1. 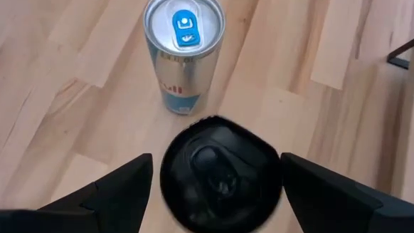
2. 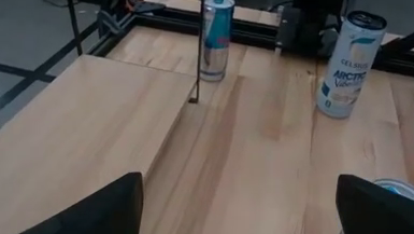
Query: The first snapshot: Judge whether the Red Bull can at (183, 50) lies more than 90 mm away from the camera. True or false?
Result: True.
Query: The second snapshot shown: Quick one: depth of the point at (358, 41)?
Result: 467 mm.
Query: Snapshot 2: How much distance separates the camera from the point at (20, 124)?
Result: 444 mm.
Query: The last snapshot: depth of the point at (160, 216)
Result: 400 mm.
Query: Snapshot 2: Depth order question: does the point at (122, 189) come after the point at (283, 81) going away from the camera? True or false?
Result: False.
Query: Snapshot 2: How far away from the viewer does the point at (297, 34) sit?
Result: 693 mm.
